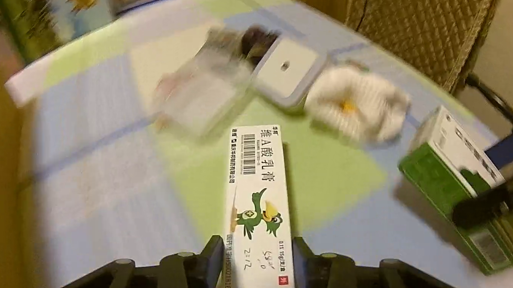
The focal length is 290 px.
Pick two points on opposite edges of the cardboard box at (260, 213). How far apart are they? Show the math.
Real size ≈ 3.6 cm
Opposite edges: (225, 213), (288, 213)
Size in pixels = 288 − 225 = 63 px
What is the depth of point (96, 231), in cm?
19.4
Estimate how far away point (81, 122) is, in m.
0.27
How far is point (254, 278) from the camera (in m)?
0.13
